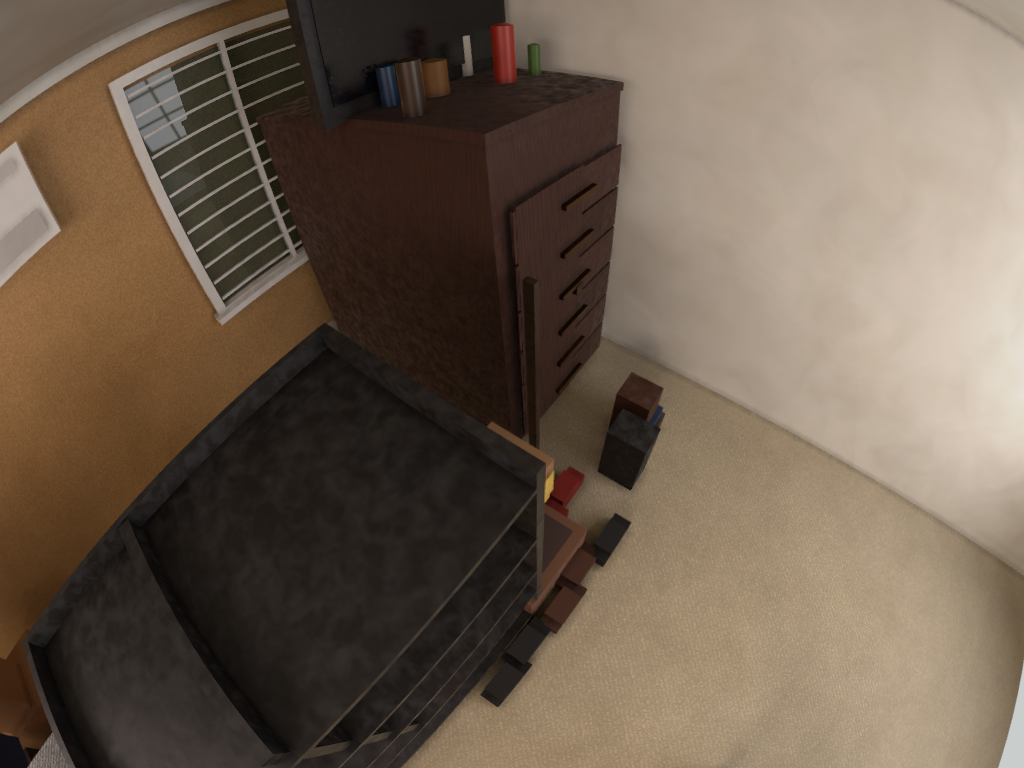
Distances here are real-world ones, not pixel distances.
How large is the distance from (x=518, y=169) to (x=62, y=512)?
132.17 inches

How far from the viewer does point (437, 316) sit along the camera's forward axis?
6.747ft

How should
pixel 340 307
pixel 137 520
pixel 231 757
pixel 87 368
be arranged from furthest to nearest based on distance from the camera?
1. pixel 340 307
2. pixel 87 368
3. pixel 137 520
4. pixel 231 757

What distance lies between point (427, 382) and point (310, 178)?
1.391m

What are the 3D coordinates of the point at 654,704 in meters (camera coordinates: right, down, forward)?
(0.667, 1.499, 1.601)

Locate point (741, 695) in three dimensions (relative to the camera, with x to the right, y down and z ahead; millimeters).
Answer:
(1118, 1517, 1557)

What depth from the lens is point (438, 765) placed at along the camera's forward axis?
1463 millimetres

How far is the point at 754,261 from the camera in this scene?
6.404 ft

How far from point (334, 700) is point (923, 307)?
2573 mm

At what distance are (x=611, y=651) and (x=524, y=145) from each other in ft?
7.124

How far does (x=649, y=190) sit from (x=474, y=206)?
1.163 meters

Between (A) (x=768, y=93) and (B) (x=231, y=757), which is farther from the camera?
(A) (x=768, y=93)

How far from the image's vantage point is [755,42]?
47.92 inches

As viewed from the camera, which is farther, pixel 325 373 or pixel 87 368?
pixel 87 368

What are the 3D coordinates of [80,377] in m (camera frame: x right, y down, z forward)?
(-2.469, -0.037, 1.650)

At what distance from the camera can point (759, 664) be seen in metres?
1.641

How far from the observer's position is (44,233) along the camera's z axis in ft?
3.685

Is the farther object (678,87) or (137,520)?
(678,87)

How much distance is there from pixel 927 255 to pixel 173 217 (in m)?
3.732

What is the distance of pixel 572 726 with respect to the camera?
1.572 metres

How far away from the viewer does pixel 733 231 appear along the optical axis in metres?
1.924

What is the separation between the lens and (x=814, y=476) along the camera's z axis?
2.261 metres

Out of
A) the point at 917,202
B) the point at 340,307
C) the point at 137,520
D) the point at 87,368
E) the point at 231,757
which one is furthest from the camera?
the point at 340,307
